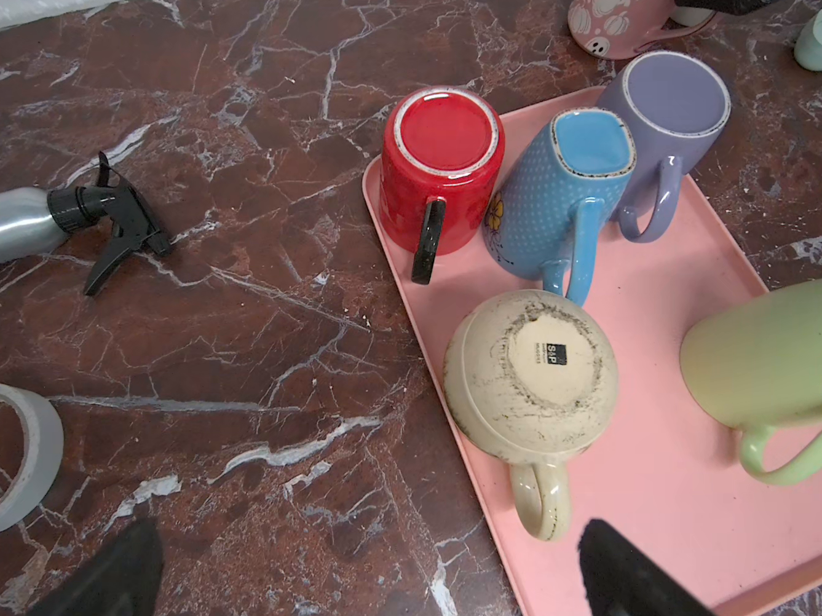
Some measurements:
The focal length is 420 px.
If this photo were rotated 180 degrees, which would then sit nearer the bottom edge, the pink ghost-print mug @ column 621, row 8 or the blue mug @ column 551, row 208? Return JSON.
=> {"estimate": "the pink ghost-print mug"}
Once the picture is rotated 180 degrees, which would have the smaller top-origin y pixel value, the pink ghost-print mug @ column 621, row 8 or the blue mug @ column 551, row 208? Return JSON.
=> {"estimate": "the blue mug"}
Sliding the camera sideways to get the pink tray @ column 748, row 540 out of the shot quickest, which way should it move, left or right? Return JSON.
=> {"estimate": "left"}
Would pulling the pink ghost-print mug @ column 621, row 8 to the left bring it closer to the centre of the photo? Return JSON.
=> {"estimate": "yes"}
